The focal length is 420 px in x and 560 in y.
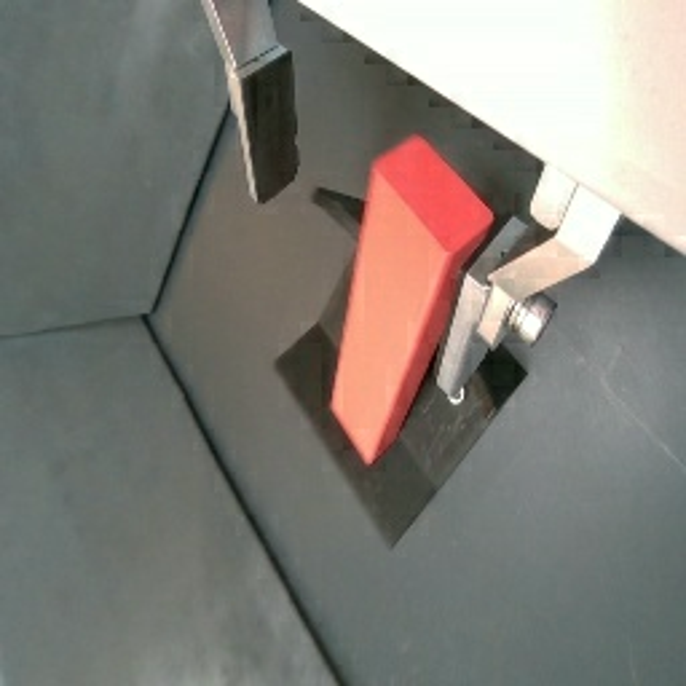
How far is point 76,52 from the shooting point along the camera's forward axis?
12.57 inches

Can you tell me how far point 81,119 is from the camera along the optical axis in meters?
0.340

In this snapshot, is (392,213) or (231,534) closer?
(392,213)

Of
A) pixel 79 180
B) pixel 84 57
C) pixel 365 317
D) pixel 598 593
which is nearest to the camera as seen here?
pixel 365 317

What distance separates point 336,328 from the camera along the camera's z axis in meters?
0.297

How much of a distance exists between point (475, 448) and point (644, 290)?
10.8cm

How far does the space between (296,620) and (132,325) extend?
0.268 meters

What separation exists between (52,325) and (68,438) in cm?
9.6

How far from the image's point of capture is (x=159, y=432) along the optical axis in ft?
1.268

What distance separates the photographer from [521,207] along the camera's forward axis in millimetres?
232

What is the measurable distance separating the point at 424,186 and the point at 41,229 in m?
0.379

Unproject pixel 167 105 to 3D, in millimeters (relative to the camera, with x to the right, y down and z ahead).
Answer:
(-137, -145, 338)

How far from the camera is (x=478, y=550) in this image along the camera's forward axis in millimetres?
259

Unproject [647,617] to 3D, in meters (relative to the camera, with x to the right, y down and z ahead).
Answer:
(0.160, 0.106, 0.213)

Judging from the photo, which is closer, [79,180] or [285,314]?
[285,314]

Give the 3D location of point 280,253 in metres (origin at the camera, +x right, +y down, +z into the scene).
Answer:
(-0.043, -0.053, 0.329)

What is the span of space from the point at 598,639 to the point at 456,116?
9.23 inches

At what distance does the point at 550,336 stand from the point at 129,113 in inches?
13.28

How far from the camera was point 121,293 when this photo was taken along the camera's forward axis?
1.341 ft

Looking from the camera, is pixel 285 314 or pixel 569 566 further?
pixel 285 314

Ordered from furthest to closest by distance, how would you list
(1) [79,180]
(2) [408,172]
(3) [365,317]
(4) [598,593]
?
(1) [79,180] > (4) [598,593] > (3) [365,317] > (2) [408,172]

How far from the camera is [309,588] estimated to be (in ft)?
1.109

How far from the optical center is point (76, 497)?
367 mm
